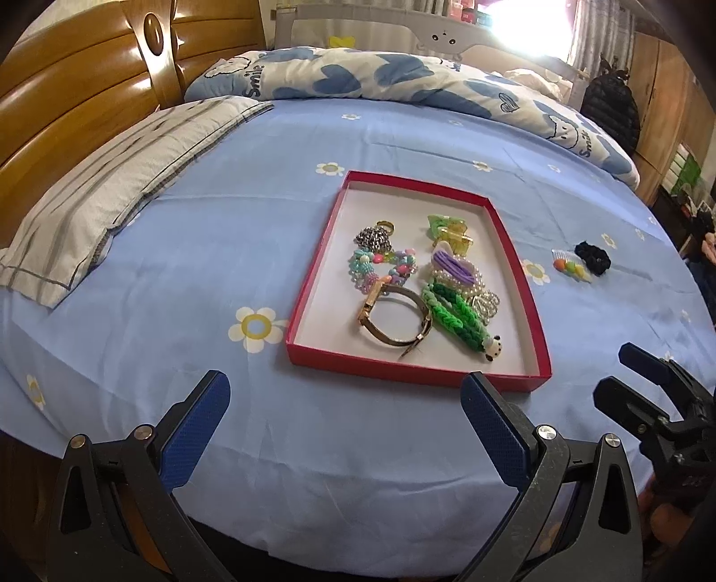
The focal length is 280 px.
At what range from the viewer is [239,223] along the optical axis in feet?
1.040

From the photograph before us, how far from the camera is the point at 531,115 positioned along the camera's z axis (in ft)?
2.201

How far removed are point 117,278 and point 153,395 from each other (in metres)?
0.172

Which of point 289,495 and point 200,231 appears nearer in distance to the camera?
point 289,495

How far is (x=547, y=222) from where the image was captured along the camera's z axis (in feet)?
1.236

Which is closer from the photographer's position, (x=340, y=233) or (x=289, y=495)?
(x=289, y=495)

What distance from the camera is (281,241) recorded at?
0.977ft

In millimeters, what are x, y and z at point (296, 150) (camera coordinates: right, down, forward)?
(-92, -271, 462)

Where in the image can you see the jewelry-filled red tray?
(313, 286)

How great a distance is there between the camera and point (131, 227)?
1.031 feet

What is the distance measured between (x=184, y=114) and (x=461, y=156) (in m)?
0.678

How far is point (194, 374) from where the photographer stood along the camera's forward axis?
0.620 feet

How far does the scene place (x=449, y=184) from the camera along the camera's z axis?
16.37 inches

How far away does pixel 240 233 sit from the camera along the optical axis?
30.4cm

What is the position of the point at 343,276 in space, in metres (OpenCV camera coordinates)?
(-0.003, -0.018, 0.267)

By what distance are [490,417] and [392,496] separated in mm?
110

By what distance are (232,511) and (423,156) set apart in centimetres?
58.3

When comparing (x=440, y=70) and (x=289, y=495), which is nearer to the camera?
(x=289, y=495)
